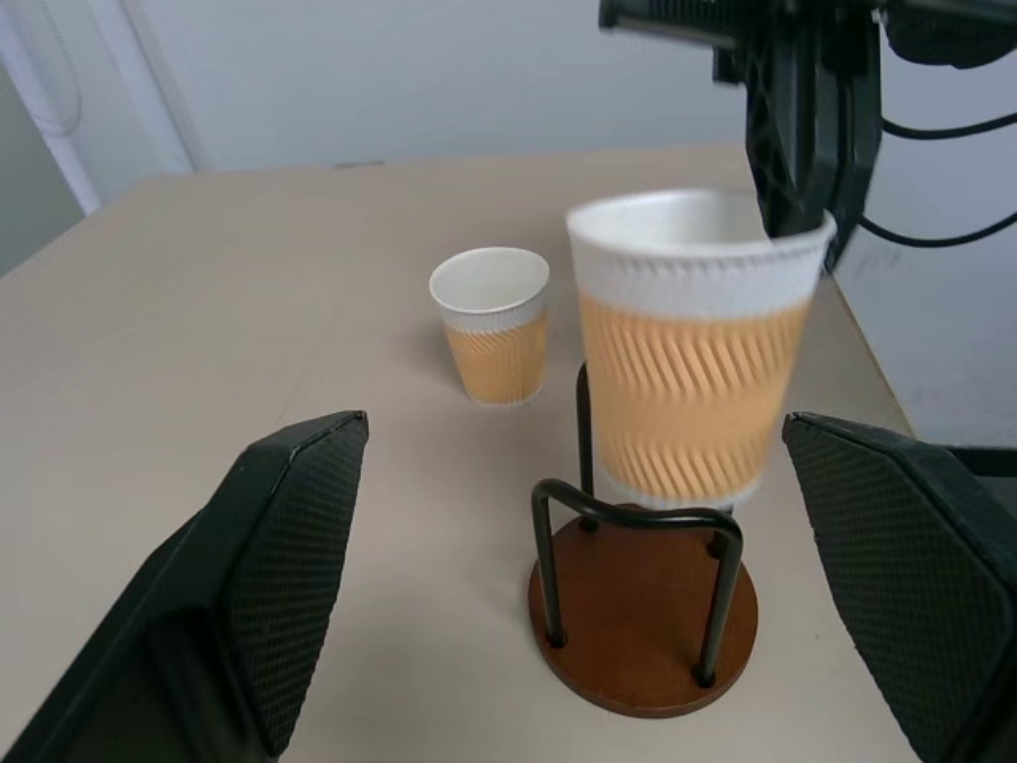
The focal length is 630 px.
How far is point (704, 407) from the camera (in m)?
0.18
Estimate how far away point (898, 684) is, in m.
0.07
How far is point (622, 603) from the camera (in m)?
0.28
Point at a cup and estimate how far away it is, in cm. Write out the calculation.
Pixel: (488, 293)
Endpoints: (489, 248), (489, 404)
Size in pixels = 404 - 248 = 156 px
Physical size ~ 9.5 cm
Depth = focal length * physical size / size in pixels = 630 * 9.5 / 156 = 38.4 cm
